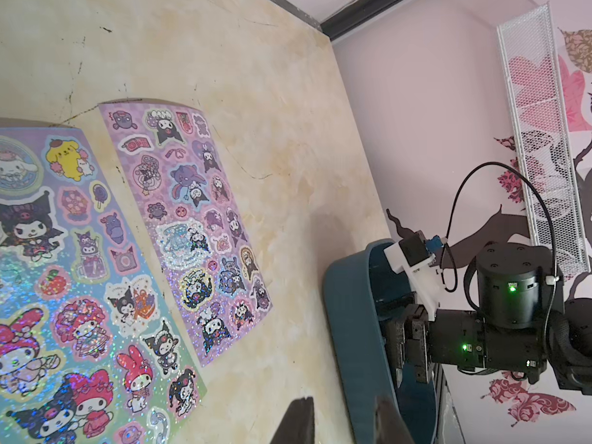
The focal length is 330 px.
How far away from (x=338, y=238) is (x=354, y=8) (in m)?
0.460

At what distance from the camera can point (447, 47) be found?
1.990 ft

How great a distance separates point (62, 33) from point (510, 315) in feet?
1.285

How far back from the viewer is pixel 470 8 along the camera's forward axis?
57.7 centimetres

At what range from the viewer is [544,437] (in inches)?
27.10

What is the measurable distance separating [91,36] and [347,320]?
0.302m

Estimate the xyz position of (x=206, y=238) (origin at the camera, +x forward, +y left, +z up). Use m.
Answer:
(0.253, 0.065, -0.012)

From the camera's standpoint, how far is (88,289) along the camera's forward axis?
0.589 ft

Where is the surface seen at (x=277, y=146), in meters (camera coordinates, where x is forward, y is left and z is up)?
(0.373, 0.018, 0.079)

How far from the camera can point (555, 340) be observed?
273 millimetres

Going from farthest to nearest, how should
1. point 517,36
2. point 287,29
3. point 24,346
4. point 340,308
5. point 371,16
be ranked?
point 371,16, point 517,36, point 287,29, point 340,308, point 24,346

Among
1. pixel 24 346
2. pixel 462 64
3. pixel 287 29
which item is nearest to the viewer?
pixel 24 346

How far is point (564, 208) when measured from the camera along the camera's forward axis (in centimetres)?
56.2

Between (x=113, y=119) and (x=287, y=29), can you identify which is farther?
(x=287, y=29)

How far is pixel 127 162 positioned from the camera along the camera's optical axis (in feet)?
0.715

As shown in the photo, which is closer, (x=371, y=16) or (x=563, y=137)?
(x=563, y=137)

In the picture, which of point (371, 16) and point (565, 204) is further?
point (371, 16)

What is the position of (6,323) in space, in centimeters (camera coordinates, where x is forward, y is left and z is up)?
(15.2, 12.0, -4.0)

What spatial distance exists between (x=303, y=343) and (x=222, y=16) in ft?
1.051

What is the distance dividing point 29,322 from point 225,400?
0.126 metres

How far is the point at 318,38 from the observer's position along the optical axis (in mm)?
581

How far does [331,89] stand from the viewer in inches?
22.73

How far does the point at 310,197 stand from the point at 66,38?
26.0cm
